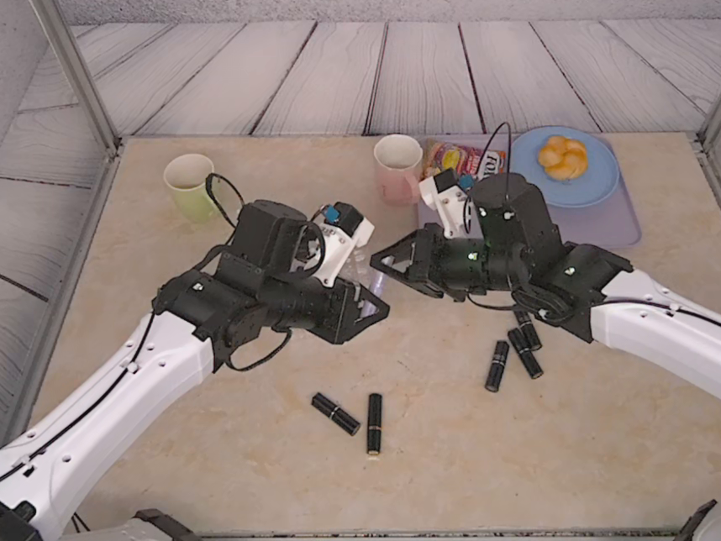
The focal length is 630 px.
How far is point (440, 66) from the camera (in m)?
1.15
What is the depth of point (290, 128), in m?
1.26
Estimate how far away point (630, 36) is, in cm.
110.1
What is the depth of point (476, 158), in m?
1.15
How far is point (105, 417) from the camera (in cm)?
46.5
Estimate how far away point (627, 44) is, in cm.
111.1
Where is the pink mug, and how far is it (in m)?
(396, 157), 1.072 m
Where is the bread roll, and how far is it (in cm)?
(563, 159), 115.0 cm
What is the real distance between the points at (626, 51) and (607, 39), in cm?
4.9
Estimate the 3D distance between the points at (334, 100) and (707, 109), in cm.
72.0
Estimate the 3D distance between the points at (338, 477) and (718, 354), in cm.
53.0
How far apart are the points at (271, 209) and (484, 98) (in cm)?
67.6
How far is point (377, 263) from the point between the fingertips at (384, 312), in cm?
6.4
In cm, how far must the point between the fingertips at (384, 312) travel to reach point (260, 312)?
20.6
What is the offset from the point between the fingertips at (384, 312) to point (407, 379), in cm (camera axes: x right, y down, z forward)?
3.5, 12.9, 16.3
